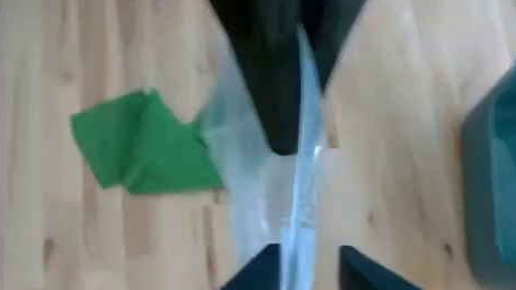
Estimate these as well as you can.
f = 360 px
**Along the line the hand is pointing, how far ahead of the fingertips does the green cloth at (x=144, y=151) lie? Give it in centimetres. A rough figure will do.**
30

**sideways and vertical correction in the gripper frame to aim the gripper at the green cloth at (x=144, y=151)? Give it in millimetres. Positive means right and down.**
(-161, 36)

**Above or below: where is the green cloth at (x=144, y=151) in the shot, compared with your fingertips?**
above

